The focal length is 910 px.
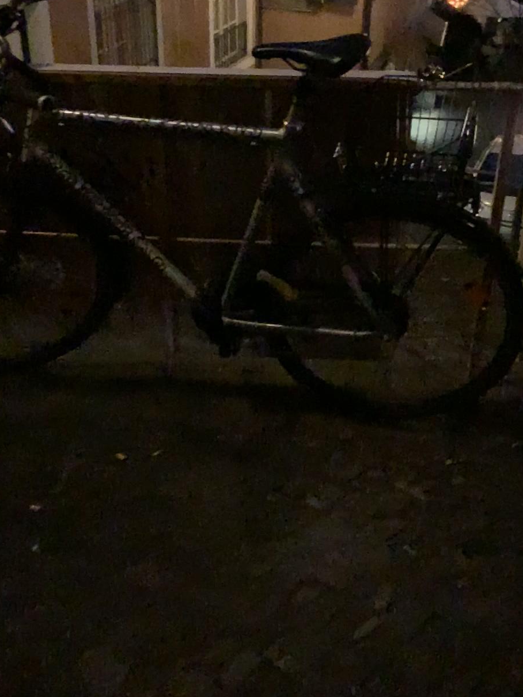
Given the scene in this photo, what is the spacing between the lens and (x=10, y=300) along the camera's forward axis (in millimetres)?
2733

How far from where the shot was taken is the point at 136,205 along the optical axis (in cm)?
256

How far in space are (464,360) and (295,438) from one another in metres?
0.58

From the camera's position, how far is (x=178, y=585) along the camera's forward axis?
2022mm

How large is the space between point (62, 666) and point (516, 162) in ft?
8.62

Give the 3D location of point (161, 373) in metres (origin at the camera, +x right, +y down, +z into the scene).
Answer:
(-0.30, 0.08, 2.79)

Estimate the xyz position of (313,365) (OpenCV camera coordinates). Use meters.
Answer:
(0.16, 0.05, 2.83)

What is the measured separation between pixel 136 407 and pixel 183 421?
0.16 meters

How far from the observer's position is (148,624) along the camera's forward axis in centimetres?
192

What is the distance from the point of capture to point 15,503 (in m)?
2.27

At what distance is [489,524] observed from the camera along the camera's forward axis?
220 cm

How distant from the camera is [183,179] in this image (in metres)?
2.50

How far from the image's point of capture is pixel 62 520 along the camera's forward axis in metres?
2.21

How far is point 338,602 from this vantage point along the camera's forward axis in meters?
1.97

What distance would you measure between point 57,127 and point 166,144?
31 centimetres

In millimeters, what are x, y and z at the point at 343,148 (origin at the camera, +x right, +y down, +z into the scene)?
(194, -474, 2152)
